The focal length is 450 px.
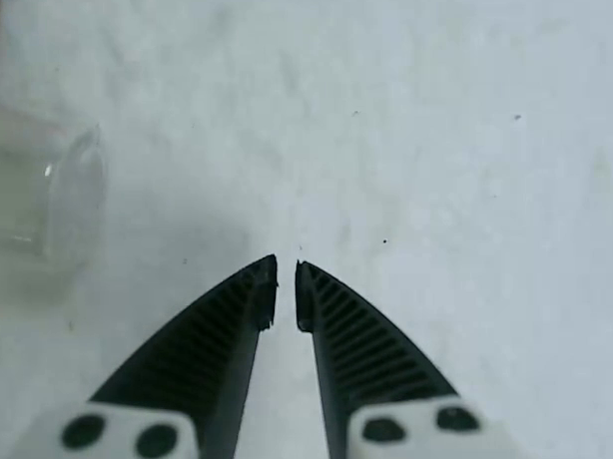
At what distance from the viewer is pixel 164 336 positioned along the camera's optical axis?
10.2 centimetres

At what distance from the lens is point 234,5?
170 millimetres

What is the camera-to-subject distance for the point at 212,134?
6.63 inches

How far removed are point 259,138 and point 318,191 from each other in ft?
0.100

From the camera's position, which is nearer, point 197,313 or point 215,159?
point 197,313

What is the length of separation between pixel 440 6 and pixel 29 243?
178 mm

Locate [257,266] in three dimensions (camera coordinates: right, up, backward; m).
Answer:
(-0.014, -0.011, -0.132)

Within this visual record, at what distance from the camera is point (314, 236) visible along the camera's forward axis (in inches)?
6.80

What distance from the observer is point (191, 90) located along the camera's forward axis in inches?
6.63

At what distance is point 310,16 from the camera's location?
172 mm

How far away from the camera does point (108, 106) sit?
0.164 m

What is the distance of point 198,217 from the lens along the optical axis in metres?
0.166

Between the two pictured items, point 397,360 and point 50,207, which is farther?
point 50,207

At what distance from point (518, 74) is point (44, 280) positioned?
20.3cm

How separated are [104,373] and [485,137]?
171 millimetres

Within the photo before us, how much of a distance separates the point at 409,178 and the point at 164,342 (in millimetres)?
118

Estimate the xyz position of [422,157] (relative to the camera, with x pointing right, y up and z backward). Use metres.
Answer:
(0.047, 0.029, -0.181)

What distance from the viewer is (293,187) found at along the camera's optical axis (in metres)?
0.172

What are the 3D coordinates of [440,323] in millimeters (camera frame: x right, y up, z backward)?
(55, -38, -183)

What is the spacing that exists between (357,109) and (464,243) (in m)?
0.070

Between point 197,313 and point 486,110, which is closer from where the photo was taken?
point 197,313
